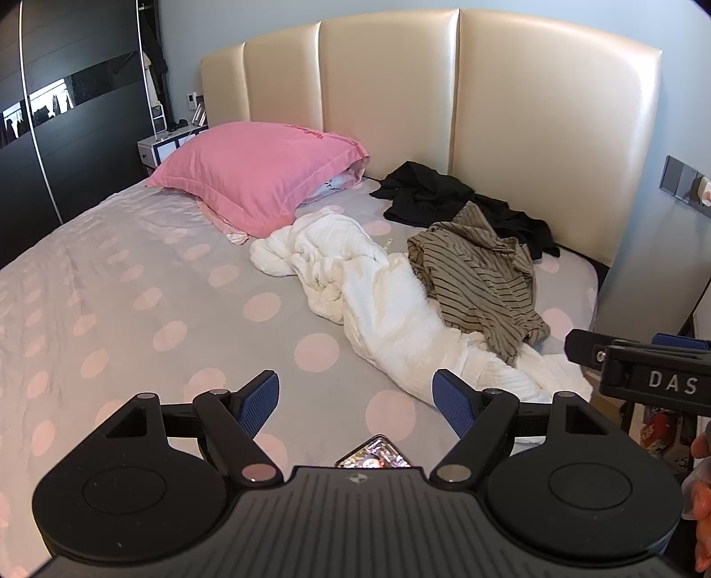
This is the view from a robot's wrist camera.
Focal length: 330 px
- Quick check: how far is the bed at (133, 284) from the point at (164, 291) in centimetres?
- About 11.2 centimeters.
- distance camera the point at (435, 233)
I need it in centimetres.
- About 54.4 centimeters.
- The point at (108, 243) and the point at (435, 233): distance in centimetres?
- About 94.0 centimeters.
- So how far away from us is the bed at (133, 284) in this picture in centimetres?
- About 62.5 centimeters.
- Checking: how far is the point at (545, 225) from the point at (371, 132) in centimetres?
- About 55.5 centimeters.
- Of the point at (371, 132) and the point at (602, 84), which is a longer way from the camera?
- The point at (371, 132).
